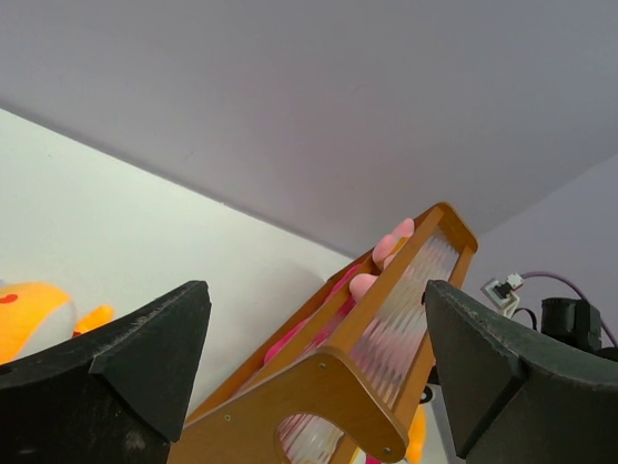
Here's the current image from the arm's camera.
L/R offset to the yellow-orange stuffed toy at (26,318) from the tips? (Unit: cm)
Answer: Best guess: 27.8cm to the left.
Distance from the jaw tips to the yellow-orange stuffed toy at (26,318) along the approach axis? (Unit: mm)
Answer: 114mm forward.
